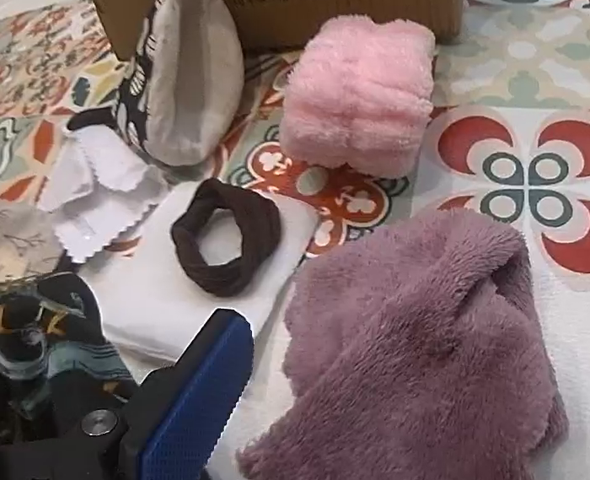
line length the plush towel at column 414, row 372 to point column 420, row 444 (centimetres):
2
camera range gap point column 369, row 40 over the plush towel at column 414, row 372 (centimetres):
5
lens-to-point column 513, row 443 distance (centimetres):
12
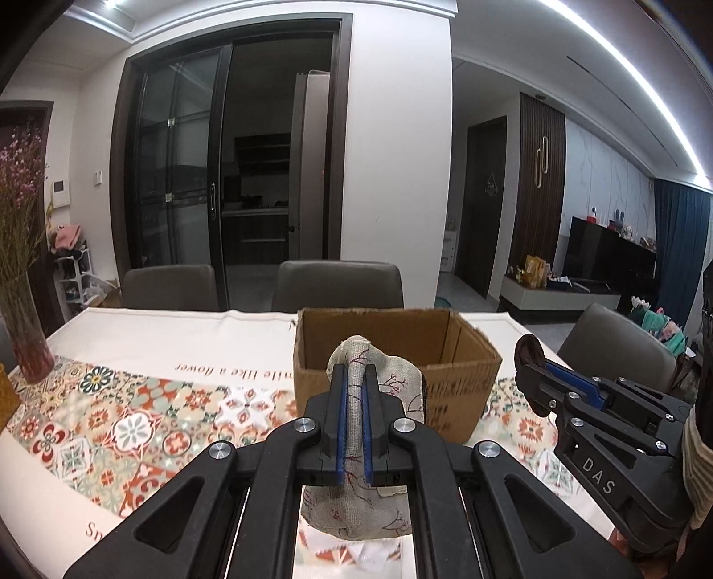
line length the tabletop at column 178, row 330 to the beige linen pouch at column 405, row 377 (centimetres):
65
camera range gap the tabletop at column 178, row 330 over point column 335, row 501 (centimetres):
50
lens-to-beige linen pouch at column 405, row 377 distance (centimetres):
14
